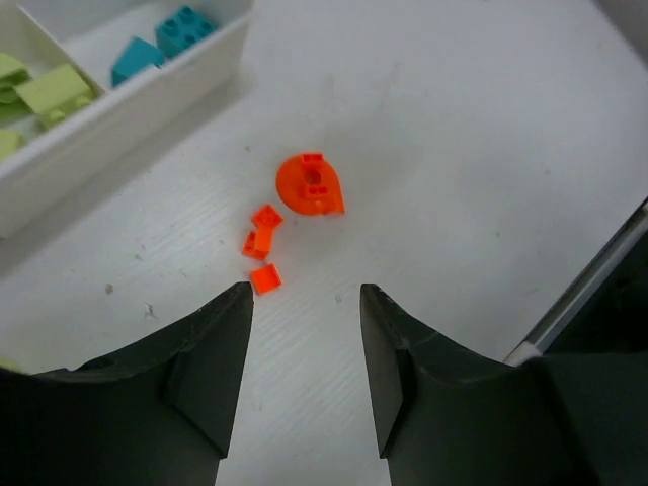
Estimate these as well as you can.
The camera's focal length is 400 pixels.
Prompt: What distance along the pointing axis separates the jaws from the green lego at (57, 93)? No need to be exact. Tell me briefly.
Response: 12 cm along the approach axis.

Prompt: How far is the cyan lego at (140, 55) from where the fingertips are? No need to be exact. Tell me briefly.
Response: That's about 19 cm.

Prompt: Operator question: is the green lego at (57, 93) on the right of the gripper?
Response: no

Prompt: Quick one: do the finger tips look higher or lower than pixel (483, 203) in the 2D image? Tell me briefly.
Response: The finger tips are lower in the 2D image.

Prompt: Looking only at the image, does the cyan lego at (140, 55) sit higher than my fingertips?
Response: Yes.

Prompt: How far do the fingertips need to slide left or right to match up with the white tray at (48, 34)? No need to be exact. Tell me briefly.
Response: Close to 15 cm left.

